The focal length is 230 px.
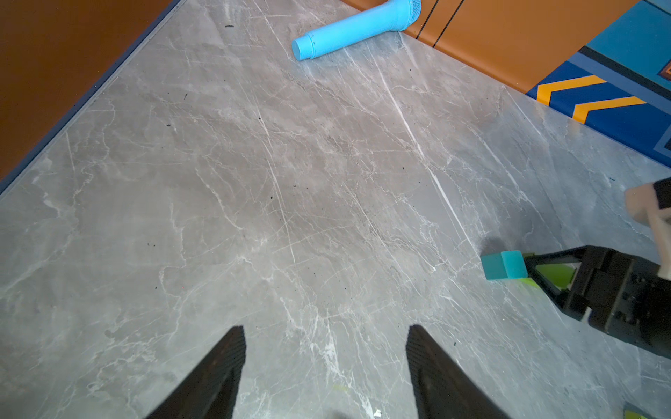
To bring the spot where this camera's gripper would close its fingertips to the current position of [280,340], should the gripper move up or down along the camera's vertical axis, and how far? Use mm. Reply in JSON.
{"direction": "down", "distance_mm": 72}

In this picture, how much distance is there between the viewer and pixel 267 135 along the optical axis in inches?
11.65

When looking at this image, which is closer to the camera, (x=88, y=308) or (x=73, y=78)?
(x=88, y=308)

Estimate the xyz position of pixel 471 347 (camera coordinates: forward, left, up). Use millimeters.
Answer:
(265, -164, -150)

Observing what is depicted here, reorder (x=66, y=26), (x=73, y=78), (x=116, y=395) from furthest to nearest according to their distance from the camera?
(x=73, y=78), (x=66, y=26), (x=116, y=395)

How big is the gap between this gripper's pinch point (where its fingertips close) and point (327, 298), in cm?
16.2

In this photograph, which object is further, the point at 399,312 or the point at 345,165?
the point at 345,165

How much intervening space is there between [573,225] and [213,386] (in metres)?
0.495

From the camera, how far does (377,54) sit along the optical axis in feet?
1.256

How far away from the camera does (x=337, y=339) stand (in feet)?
0.787

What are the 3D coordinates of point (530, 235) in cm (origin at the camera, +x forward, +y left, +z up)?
(33.2, -28.8, -3.9)

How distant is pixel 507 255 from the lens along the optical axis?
27.6 cm

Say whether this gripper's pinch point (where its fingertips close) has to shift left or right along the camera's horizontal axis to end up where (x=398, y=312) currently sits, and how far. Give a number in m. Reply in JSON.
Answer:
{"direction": "right", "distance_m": 0.080}

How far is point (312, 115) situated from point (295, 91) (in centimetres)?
4.2

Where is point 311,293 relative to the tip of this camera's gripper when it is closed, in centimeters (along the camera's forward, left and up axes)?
(15.5, 1.6, -3.6)

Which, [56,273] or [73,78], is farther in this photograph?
[73,78]

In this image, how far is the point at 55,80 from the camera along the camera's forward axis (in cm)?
27.2

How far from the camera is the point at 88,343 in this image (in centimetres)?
20.0

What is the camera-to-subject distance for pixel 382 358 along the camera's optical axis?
24.3cm

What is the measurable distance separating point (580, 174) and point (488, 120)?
0.178 meters

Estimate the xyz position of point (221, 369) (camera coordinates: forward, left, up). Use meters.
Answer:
(0.074, 0.033, -0.049)

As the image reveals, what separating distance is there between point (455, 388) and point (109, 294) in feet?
0.914

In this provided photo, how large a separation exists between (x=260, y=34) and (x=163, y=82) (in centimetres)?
15.2

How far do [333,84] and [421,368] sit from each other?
34.2 centimetres

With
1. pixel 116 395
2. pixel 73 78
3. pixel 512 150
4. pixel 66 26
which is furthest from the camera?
pixel 512 150

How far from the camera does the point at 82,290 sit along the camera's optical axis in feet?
0.690

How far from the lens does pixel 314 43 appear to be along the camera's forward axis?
1.070 feet
